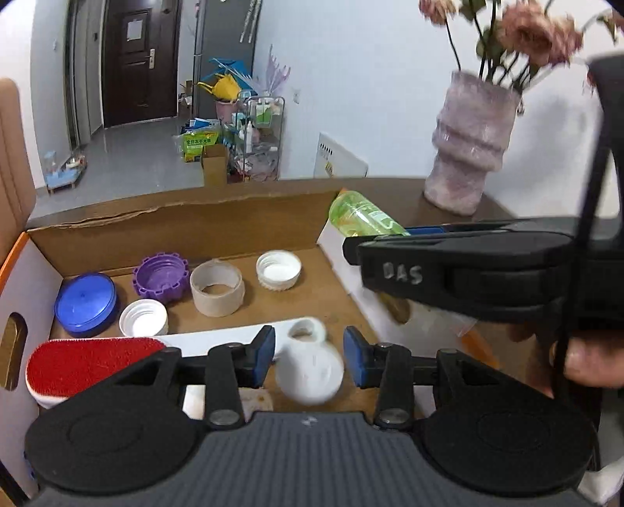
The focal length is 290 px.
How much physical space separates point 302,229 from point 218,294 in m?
0.111

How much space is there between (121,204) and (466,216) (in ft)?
1.802

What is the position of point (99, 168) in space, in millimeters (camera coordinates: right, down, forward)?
(-2002, -869, 2119)

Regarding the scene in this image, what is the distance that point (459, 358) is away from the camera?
8.6 centimetres

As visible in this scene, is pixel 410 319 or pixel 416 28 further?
pixel 416 28

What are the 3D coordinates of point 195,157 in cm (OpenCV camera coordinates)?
(-100.1, -89.6, 228.9)

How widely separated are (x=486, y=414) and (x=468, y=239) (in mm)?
68

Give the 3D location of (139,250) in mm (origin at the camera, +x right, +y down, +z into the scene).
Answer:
(-158, -9, 235)

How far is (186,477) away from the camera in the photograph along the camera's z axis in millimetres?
38

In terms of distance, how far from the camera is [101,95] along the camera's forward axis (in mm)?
2814

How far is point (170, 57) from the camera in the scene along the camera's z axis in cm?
298.2

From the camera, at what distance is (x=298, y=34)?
1338 mm

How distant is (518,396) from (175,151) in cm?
305.1

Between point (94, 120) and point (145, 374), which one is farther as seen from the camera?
point (94, 120)

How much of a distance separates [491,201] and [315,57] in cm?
119.9

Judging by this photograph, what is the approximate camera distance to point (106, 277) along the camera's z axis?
0.217 m

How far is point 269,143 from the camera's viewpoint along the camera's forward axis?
1.803 metres

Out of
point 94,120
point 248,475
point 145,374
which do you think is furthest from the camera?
point 94,120

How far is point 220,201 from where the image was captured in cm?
24.1

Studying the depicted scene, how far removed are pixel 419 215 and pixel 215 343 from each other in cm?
35.8

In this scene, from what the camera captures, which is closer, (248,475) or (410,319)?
(248,475)

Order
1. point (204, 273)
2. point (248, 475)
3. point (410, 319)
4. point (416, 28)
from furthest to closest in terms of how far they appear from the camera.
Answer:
1. point (416, 28)
2. point (204, 273)
3. point (410, 319)
4. point (248, 475)

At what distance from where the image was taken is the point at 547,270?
0.226ft
